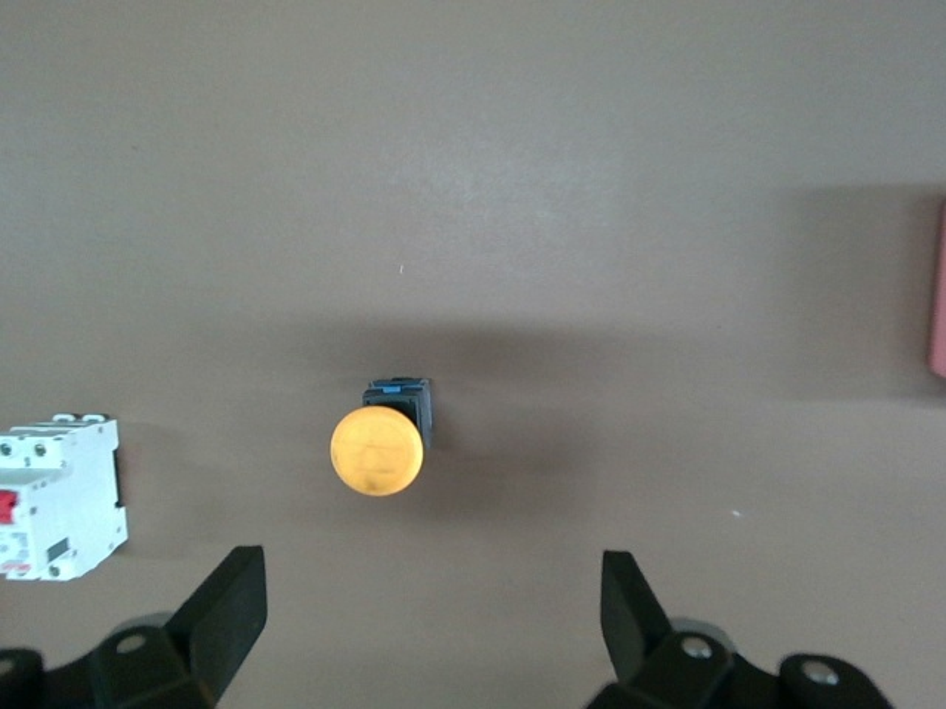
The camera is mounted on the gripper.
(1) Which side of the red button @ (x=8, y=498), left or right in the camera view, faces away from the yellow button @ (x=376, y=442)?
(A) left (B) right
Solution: A
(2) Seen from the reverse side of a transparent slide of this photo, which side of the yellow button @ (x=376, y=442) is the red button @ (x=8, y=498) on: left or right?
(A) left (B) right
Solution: B
